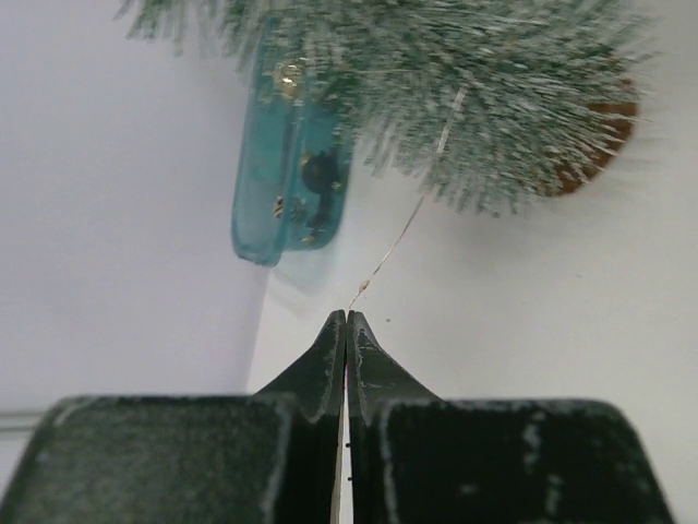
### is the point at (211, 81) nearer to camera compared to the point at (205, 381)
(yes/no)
Yes

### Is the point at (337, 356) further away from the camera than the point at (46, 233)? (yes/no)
No

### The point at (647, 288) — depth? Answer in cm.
22.0 cm, roughly.

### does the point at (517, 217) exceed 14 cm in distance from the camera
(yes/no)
Yes

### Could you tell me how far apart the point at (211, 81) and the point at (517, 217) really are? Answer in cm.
approx 54.4 cm

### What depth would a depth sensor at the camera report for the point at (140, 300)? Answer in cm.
The camera is 68.5 cm from the point at (140, 300).

